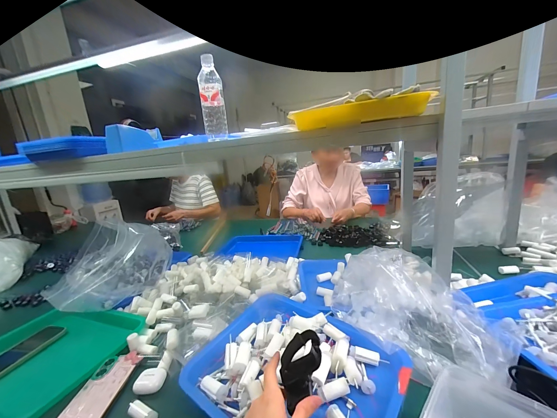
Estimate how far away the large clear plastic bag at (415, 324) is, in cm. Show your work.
Edges: (344, 268), (510, 381)
Physical size ≈ 41.2 cm
Apparent size = √((510 − 344)² + (381 − 268)²) = 201 px
Focal length ≈ 240 px
Depth = focal length × physical size ÷ apparent size = 240 × 41.2 ÷ 201 = 49.2 cm
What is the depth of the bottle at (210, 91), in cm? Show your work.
Edges: (205, 53), (217, 139)
Physical size ≈ 24.3 cm
Apparent size = √((217 − 205)² + (139 − 53)²) = 87 px
Depth = focal length × physical size ÷ apparent size = 240 × 24.3 ÷ 87 = 67.0 cm
